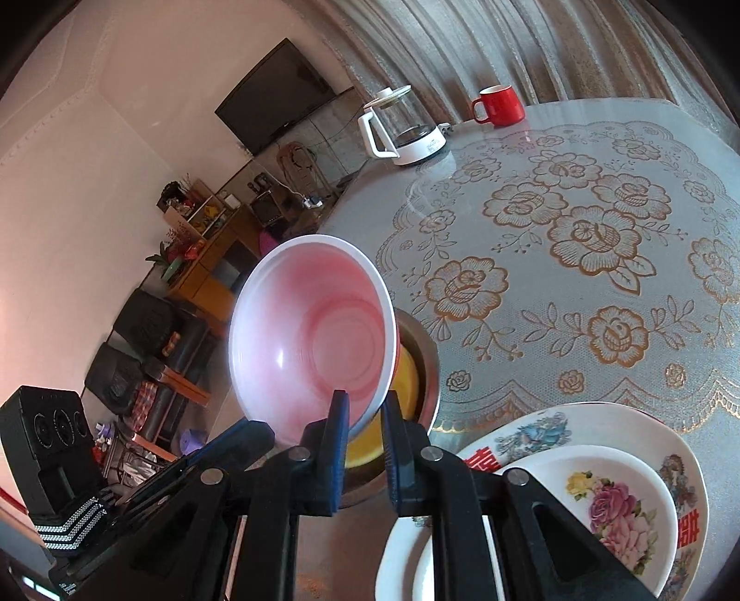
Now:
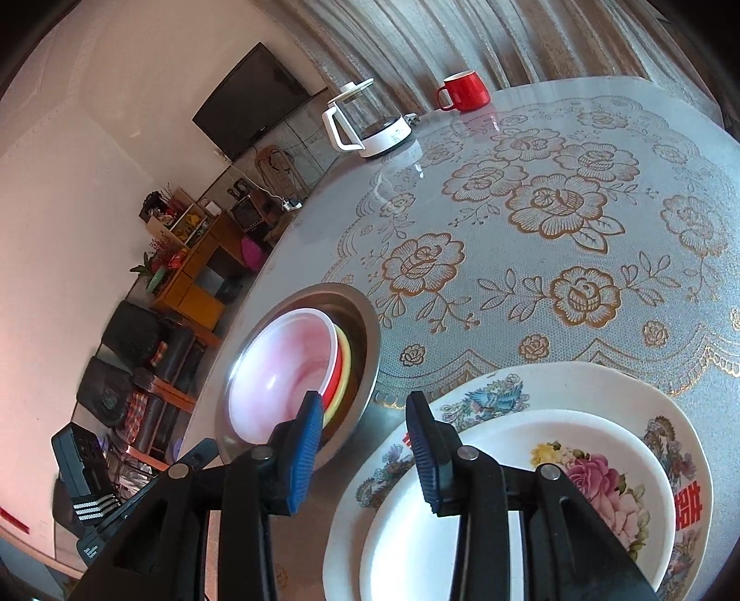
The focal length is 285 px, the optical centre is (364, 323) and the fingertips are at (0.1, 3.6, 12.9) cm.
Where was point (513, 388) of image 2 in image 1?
[559, 424]
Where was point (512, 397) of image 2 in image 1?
[557, 432]
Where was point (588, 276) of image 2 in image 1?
[621, 317]
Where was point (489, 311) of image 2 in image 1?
[532, 343]
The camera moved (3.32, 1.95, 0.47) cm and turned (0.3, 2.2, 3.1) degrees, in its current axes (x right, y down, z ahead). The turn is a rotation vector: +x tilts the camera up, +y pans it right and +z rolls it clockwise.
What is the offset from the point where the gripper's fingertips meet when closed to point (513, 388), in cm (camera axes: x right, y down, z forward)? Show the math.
Match in image 1: (559, 424)
Lens distortion: too large to triangulate
Depth ≈ 12.4 cm
Right of the camera ≈ 7.3 cm
Down from the camera ≈ 3.2 cm
From the fingertips = (right, down, depth) − fingertips = (7.3, 3.2, 12.4) − (0.1, 3.6, 12.9) = (7.2, -0.4, -0.5) cm
Would closing now pinch that exact spot? no
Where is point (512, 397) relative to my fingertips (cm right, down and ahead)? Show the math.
Match in image 1: (557, 432)
Lens distortion: too large to triangulate
Depth ≈ 12.3 cm
Right of the camera ≈ 7.2 cm
Down from the camera ≈ 3.6 cm
From the fingertips = (right, down, depth) − fingertips = (7.2, 3.6, 12.3) − (0.1, 3.6, 12.9) = (7.1, 0.0, -0.6) cm
Would closing now pinch that exact spot? no
